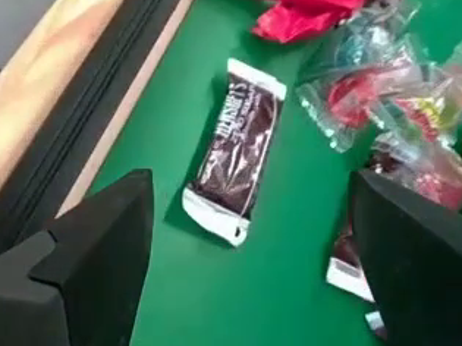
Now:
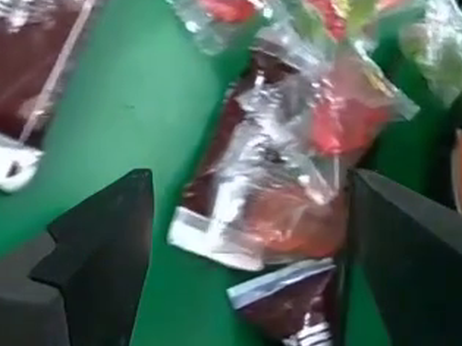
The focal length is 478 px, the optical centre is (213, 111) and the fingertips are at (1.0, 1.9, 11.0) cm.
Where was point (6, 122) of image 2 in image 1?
[232, 202]
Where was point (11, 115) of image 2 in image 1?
[234, 198]
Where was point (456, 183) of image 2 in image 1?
out of view
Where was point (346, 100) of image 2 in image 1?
[440, 182]
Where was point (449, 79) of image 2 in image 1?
out of view
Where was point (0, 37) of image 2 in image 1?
[226, 150]
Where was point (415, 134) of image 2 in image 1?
out of view
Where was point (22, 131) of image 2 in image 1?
[242, 208]
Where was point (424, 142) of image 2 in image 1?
out of view
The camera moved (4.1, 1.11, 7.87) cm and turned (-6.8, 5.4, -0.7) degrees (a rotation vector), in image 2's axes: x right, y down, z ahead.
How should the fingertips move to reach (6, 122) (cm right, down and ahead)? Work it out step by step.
Same point in image 1: (232, 202)
Lens distortion: small
Corrected for the turn = (232, 202) rotated by (6.8, -5.4, 0.7) degrees = (186, 144)
Disparity in x = 186 − 6 = 180 px
Pixels from centre = 186 − 213 = -27 px
Depth = (focal length × move right − pixels from centre × move ahead) ÷ disparity = (478 × 4.1 − (-27) × 7.87) ÷ 180 = (1959.8 − (-212.49)) ÷ 180 = 2172.29 ÷ 180 = 12.1 cm
Right of the camera = (x − centre x) × depth ÷ focal length = (6 − 213) × 12.1 ÷ 478 = -5.2 cm
Down from the camera = (y − centre y) × depth ÷ focal length = (122 − 111) × 12.1 ÷ 478 = 0.3 cm
From the fingertips = (right, down, depth) − fingertips = (-5.2, 0.3, 12.1) − (1.0, 1.9, 11.0) = (-6.2, -1.6, 1.1) cm
Between the fingers? no
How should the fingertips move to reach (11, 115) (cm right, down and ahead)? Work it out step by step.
Same point in image 1: (234, 198)
Lens distortion: small
Corrected for the turn = (234, 198) rotated by (6.8, -5.4, 0.7) degrees = (188, 140)
Disparity in x = 188 − 11 = 177 px
Pixels from centre = 188 − 213 = -25 px
Depth = (focal length × move right − pixels from centre × move ahead) ÷ disparity = (478 × 4.1 − (-25) × 7.87) ÷ 177 = (1959.8 − (-196.75)) ÷ 177 = 2156.55 ÷ 177 = 12.2 cm
Right of the camera = (x − centre x) × depth ÷ focal length = (11 − 213) × 12.2 ÷ 478 = -5.2 cm
Down from the camera = (y − centre y) × depth ÷ focal length = (115 − 111) × 12.2 ÷ 478 = 0.1 cm
From the fingertips = (right, down, depth) − fingertips = (-5.2, 0.1, 12.2) − (1.0, 1.9, 11.0) = (-6.2, -1.8, 1.2) cm
Between the fingers? no
